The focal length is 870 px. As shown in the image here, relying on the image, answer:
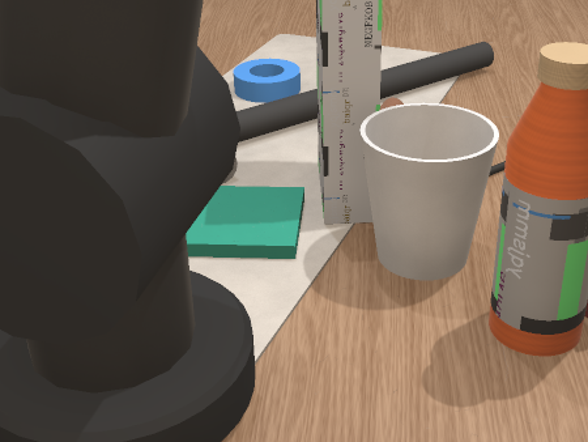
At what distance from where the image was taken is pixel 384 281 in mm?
539

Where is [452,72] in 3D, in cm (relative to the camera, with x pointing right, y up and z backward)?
(14.7, 13.8, -79.8)

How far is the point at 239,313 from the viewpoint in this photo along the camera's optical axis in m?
0.45

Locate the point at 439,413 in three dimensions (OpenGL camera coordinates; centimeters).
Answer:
(7.4, -9.7, -43.9)

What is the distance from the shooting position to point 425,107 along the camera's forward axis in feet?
1.81

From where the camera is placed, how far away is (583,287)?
45.8 centimetres

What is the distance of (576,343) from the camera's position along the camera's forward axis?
48.1cm

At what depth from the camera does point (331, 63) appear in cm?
53.3

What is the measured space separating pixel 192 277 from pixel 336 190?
13.9 cm

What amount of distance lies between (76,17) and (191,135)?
8.3 centimetres

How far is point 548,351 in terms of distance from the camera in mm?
472

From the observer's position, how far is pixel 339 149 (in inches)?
22.20

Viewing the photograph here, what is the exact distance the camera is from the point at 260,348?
484 millimetres

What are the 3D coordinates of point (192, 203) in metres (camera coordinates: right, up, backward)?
(-0.044, 0.008, -0.381)
